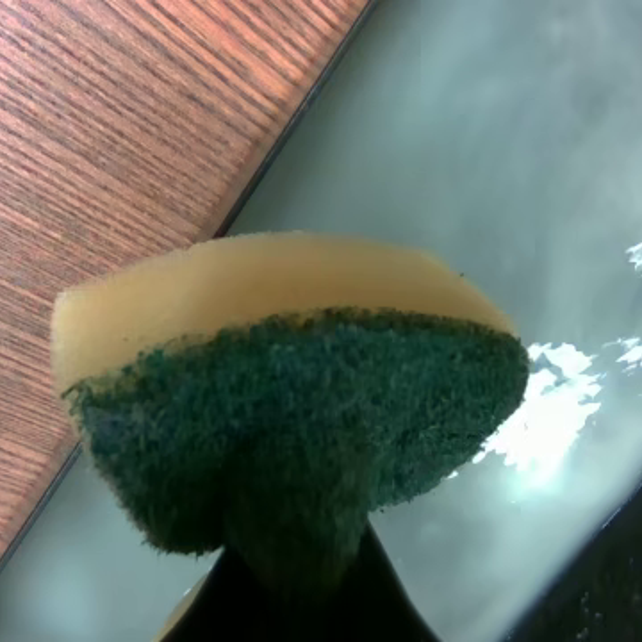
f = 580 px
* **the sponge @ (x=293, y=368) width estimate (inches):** 2.1
